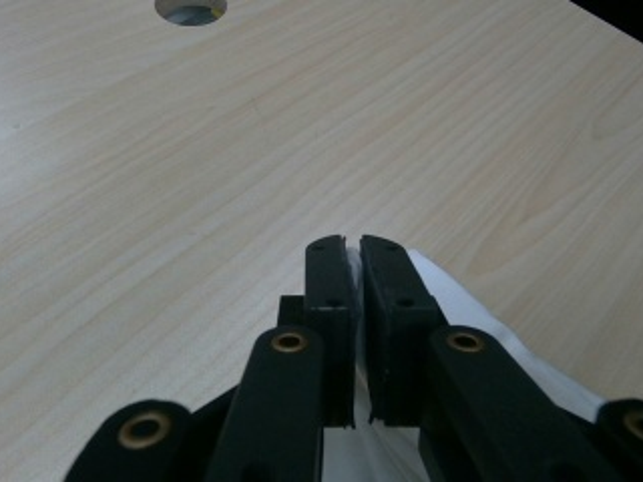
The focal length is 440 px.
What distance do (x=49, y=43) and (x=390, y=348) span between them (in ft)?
0.994

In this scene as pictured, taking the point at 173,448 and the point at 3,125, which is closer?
the point at 173,448

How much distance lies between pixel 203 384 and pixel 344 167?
138 millimetres

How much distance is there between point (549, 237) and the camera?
0.245 metres

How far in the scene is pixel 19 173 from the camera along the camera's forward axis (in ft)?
0.735

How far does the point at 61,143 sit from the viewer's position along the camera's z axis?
0.774ft

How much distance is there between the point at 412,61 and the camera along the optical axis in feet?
0.994

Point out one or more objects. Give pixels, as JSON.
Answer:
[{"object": "cloth", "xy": [505, 336]}]

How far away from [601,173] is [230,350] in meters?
0.248

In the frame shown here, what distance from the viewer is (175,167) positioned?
23.7cm

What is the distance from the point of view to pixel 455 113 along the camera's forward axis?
0.283m

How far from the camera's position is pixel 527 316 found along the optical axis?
21.9cm

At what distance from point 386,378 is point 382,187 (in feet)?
0.590

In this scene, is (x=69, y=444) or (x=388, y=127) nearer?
(x=69, y=444)

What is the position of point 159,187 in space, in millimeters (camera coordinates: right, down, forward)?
(-86, -28, 230)

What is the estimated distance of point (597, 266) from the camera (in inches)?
9.43

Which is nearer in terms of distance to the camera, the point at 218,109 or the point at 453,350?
the point at 453,350

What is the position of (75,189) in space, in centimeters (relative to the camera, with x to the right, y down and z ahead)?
(-12.7, -2.7, 22.3)
